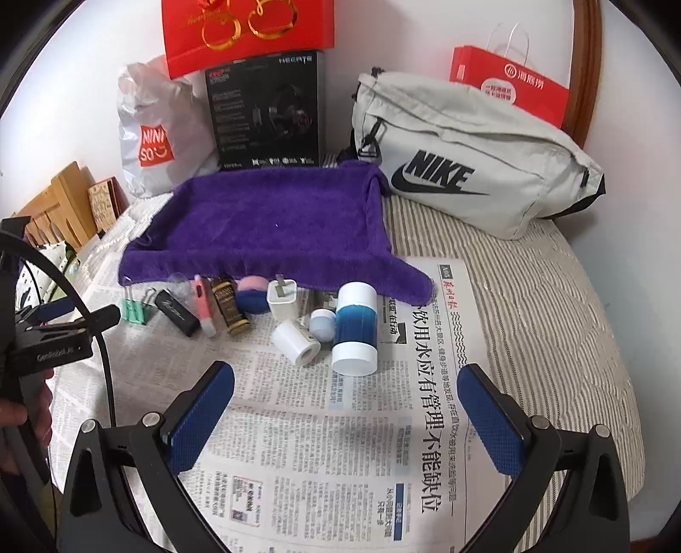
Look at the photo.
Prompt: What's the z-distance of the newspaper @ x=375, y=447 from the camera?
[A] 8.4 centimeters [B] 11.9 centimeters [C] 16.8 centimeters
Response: [C]

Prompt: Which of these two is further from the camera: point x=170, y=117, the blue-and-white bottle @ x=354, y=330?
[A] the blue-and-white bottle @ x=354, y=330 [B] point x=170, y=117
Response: [B]

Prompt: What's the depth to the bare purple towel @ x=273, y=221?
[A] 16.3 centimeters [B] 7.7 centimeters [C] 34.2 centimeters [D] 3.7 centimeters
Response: [C]

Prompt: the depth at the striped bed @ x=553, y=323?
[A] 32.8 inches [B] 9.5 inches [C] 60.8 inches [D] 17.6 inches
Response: [B]

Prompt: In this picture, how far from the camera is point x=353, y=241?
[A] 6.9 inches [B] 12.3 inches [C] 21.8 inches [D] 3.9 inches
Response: [B]

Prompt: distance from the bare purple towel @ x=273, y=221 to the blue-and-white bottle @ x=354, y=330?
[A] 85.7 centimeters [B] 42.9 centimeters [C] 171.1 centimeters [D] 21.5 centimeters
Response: [D]

